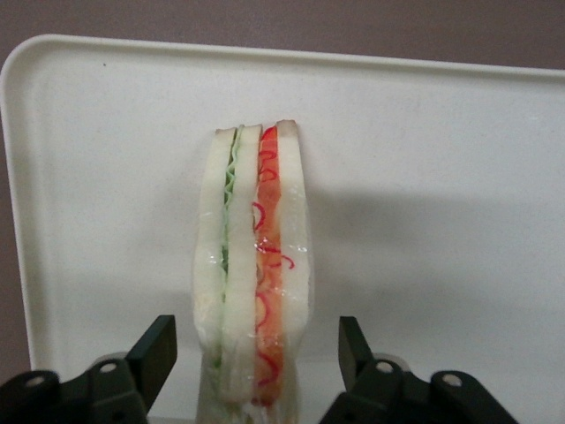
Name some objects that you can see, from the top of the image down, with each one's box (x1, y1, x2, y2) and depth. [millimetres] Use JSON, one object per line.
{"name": "white tray", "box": [1, 35, 565, 424], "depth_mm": 202}
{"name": "wrapped sandwich", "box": [193, 120, 312, 424], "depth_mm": 134}

